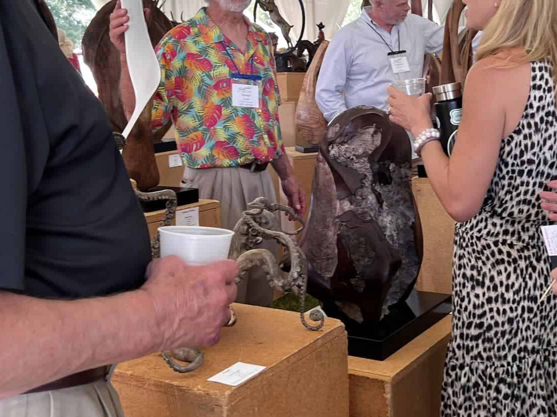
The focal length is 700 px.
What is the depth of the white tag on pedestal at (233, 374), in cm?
116.6
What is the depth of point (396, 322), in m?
1.753
